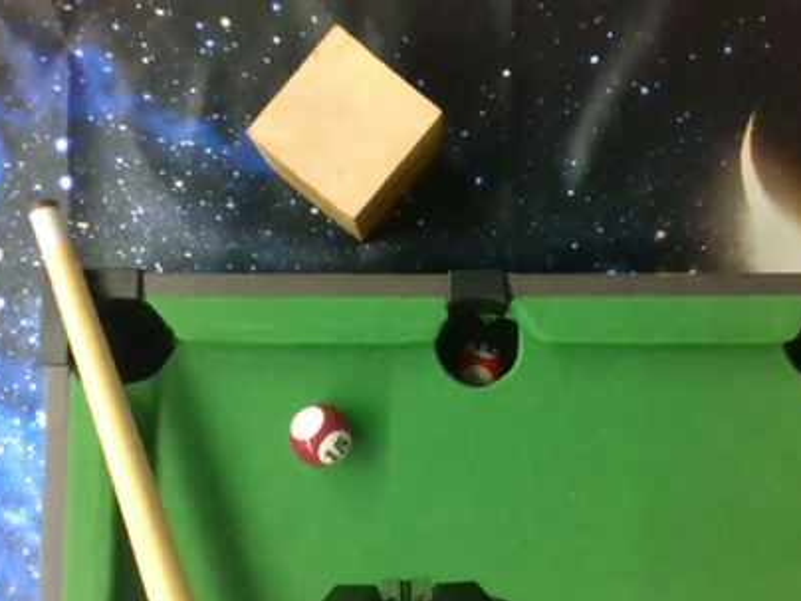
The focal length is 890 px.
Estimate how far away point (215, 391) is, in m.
0.365
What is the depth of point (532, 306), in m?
0.350
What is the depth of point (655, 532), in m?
0.363
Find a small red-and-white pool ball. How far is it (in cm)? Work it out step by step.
Location: (322, 439)
Endpoints: (290, 435), (351, 435)
Size in the image = 351 - 290 = 61 px
Physical size ~ 2.4 cm
Depth = focal length * physical size / size in the image = 890 * 2.4 / 61 = 35.0 cm
